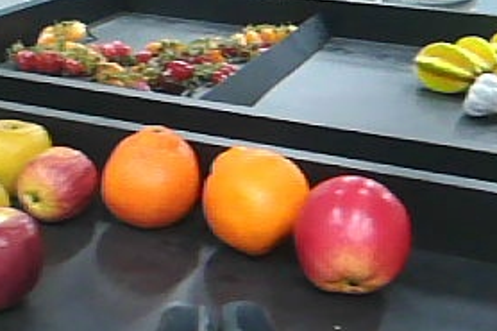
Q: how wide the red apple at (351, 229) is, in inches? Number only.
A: 3.7
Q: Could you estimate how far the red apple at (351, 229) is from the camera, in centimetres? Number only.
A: 69.8
